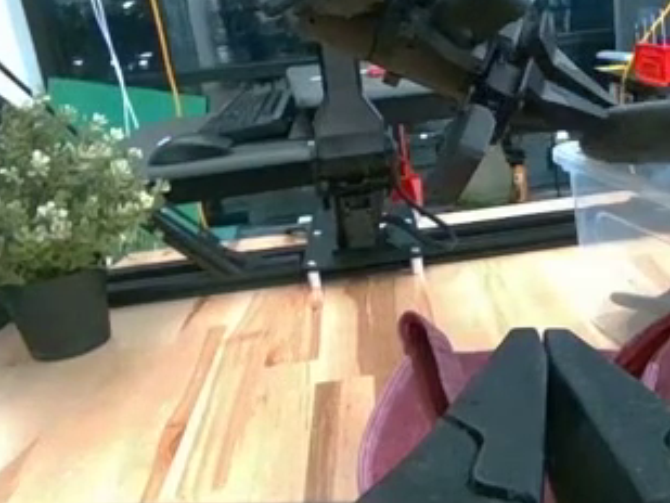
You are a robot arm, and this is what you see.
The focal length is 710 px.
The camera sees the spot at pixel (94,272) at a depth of 64.8 cm.
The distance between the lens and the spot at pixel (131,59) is 352.8 cm.
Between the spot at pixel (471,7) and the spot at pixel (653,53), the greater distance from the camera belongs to the spot at pixel (653,53).
